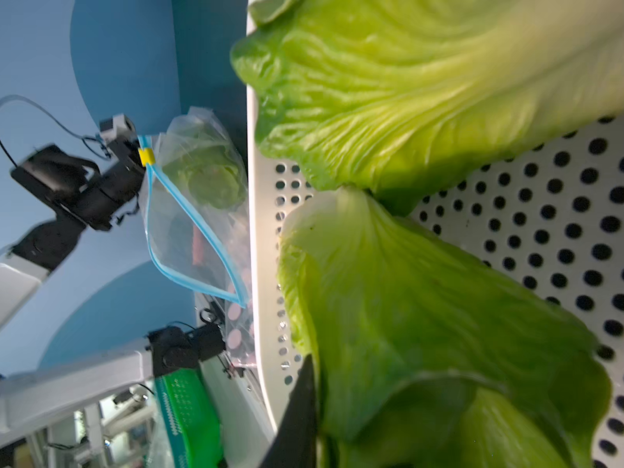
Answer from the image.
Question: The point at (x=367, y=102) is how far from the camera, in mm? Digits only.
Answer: 73

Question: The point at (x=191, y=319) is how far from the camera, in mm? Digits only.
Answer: 911

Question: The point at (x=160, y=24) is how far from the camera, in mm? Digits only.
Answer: 625

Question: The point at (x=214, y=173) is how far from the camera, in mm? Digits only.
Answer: 345

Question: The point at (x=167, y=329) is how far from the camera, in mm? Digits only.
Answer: 562

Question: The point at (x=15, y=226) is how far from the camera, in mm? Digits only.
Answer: 614

